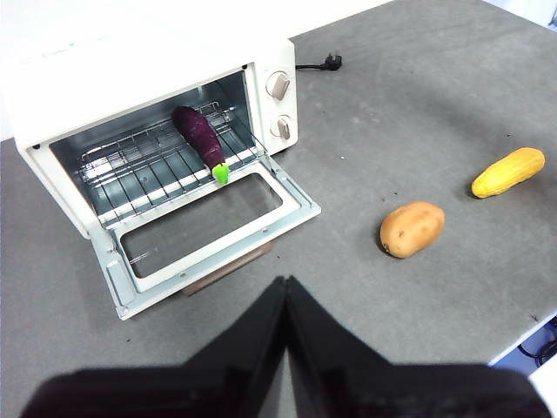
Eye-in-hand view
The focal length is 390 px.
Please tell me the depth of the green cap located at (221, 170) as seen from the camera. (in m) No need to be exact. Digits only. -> 0.53
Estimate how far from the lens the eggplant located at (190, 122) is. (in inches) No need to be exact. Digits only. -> 23
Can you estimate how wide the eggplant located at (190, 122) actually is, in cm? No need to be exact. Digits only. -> 4
